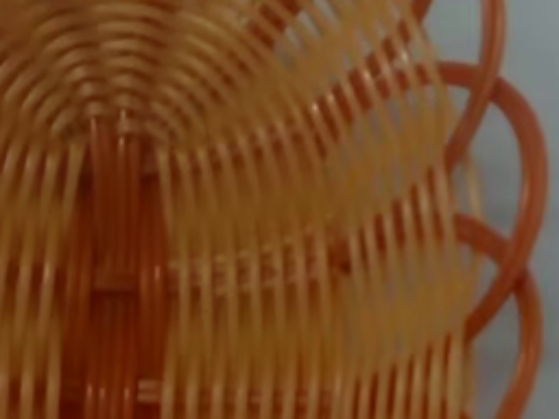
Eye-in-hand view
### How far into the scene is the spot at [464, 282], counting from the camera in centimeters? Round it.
I'd say 22 cm.

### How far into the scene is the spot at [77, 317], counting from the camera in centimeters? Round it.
I'd say 23 cm.

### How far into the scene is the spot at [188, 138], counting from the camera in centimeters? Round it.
I'd say 25 cm.

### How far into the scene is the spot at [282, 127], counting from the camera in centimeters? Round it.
I'd say 24 cm.

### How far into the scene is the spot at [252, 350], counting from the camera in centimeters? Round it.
I'd say 23 cm.

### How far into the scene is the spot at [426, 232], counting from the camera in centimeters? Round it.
I'd say 22 cm.

